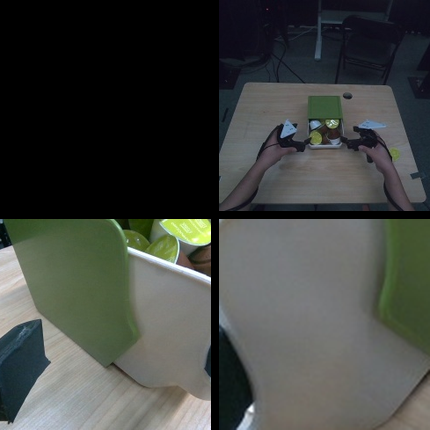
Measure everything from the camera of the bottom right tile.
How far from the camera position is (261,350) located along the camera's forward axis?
0.084 meters

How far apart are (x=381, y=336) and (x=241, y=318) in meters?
0.051

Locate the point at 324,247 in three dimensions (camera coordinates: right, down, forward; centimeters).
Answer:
(0.0, -1.4, 8.0)

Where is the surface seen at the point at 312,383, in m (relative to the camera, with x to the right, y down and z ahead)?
(-0.002, 0.014, 0.101)

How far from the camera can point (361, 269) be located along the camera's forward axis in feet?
0.300

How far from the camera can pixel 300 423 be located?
109 millimetres

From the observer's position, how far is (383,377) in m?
0.137

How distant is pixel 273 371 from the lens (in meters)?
0.090

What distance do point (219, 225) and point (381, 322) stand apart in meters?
0.059

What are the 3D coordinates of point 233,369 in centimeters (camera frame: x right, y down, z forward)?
(-1.7, 0.8, 8.3)

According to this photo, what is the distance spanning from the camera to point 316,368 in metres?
0.098

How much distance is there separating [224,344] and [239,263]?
1.6cm

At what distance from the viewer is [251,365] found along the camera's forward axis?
3.37 inches

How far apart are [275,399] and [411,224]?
0.052 m

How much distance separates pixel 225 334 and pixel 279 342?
1.1cm

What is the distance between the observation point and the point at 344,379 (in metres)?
0.113

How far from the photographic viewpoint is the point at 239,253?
69 mm

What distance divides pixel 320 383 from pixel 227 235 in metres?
0.048
